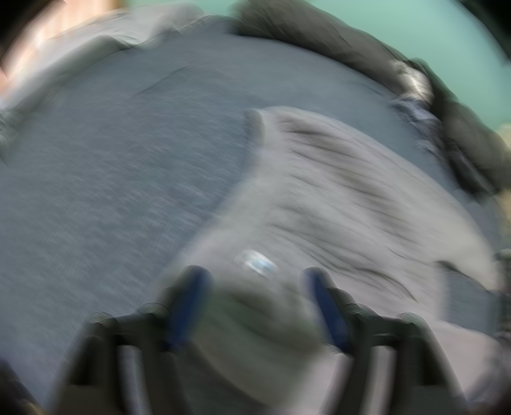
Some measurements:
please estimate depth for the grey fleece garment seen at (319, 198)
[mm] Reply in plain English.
About 198 mm from the camera.
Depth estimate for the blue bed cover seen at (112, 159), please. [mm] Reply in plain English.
It's about 191 mm away.
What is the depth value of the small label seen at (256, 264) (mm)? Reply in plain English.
Depth: 163 mm.
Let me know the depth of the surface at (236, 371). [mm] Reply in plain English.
Close to 119 mm.
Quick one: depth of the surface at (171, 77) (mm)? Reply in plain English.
I'd estimate 305 mm.
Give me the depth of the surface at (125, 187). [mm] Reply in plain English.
The depth is 179 mm.
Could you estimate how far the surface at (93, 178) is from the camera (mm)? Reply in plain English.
The depth is 175 mm.
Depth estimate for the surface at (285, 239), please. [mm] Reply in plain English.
It's 177 mm away.
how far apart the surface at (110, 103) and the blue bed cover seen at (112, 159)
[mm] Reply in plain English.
That's roughly 172 mm.
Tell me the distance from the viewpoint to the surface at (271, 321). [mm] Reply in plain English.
The camera is 143 mm from the surface at (271, 321).
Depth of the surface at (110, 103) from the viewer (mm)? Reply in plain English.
The camera is 241 mm from the surface at (110, 103).
